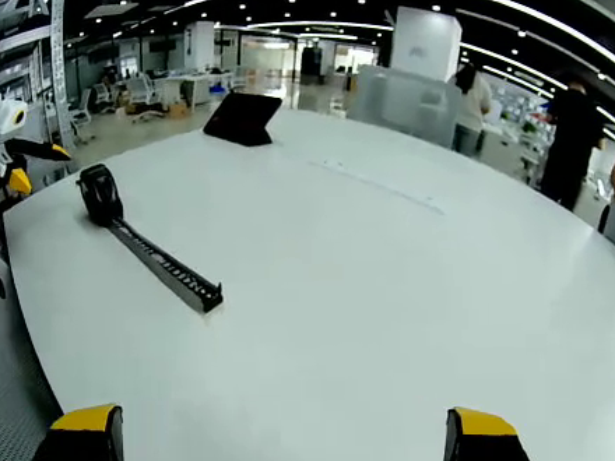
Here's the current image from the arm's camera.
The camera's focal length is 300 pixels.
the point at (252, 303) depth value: 26.9 centimeters
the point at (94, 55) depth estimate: 356.1 centimeters
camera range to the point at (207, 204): 40.7 centimeters
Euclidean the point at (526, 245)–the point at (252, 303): 46.6 centimeters
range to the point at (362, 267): 32.7 centimeters
